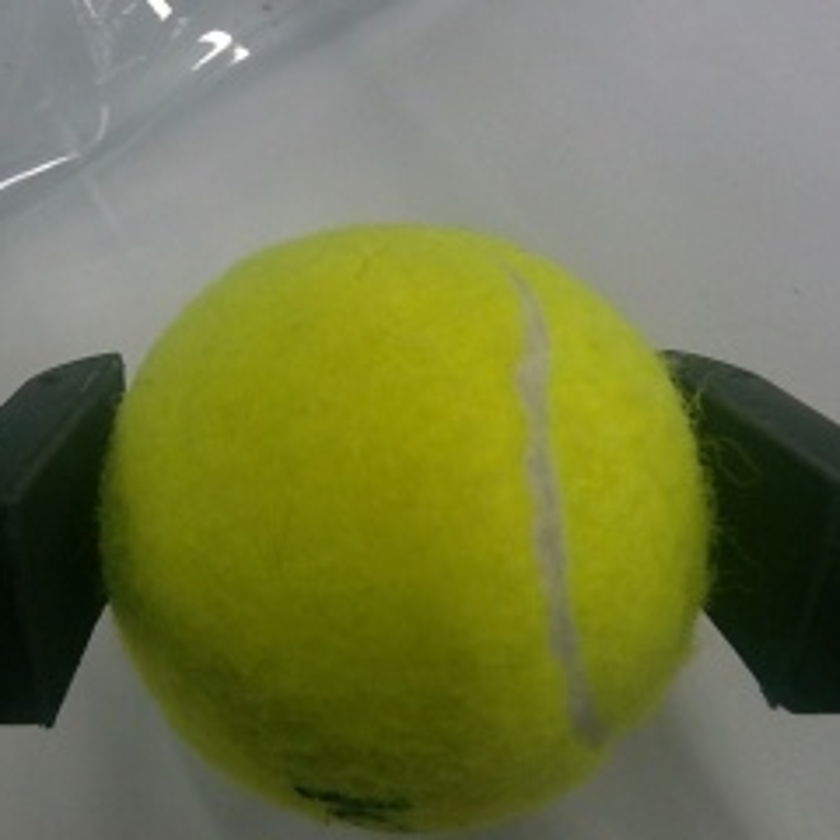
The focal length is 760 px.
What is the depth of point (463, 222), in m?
0.14
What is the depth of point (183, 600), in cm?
7.0
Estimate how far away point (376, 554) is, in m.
0.06
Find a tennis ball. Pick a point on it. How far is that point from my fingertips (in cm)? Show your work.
Where the fingertips would meet: at (391, 464), depth ≈ 11.2 cm
Tennis ball: at (407, 502), depth ≈ 6.4 cm
Forward = object depth - fingertip depth = 6.4 - 11.2 = -4.8 cm
Right of the fingertips ≈ -0.2 cm
Down from the fingertips ≈ 0.0 cm
Straight-line distance = √(forward² + right² + down²) = √((-4.8)² + (-0.2)² + 0.0²) = 4.8 cm
